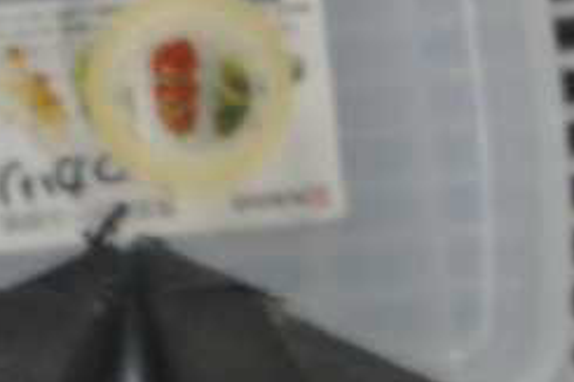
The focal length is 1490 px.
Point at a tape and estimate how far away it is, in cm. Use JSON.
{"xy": [158, 55], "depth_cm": 31.8}
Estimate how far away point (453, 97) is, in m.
0.316
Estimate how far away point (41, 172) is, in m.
0.314
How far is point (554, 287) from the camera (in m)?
0.312
